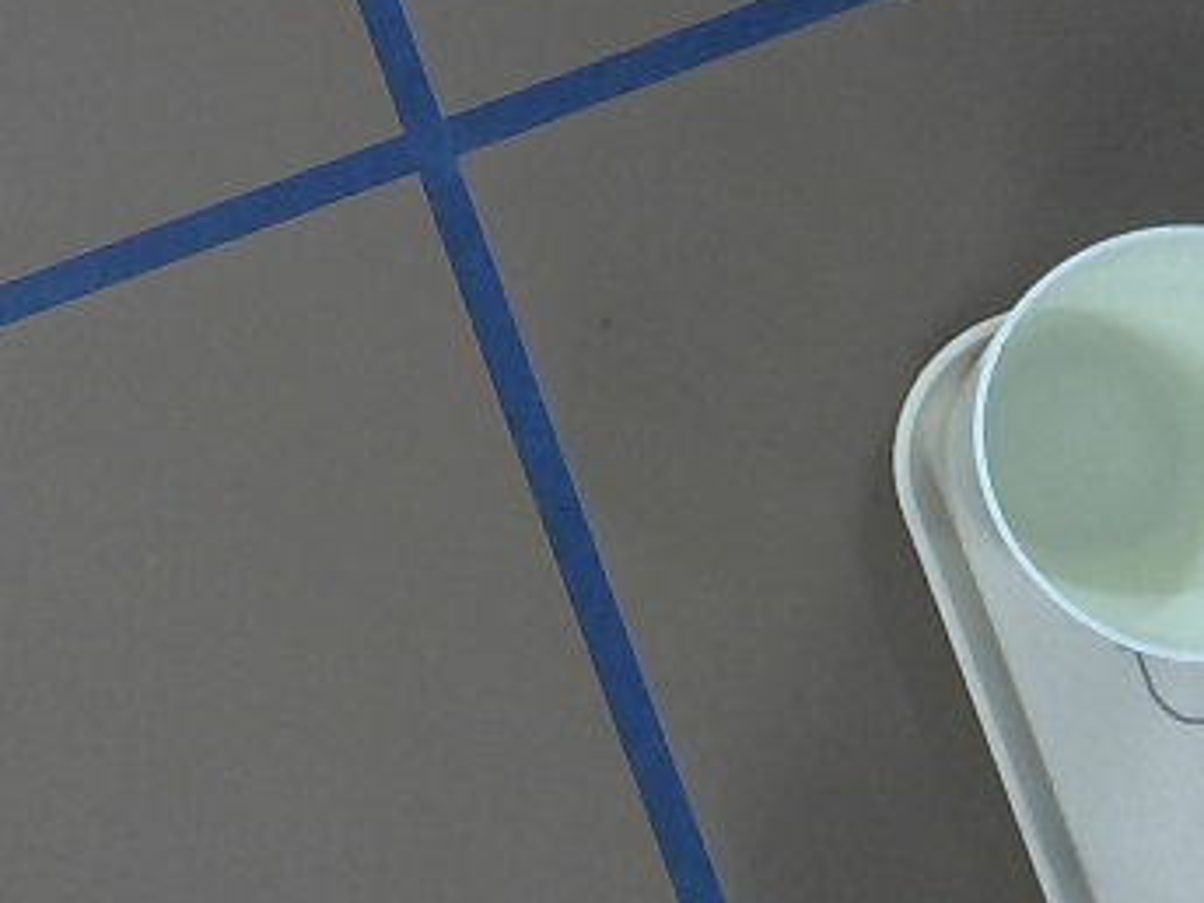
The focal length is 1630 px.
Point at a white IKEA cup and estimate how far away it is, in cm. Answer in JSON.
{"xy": [1198, 432], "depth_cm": 36.3}
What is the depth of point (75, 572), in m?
0.394
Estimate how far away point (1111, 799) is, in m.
0.361
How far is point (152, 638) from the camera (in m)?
0.390
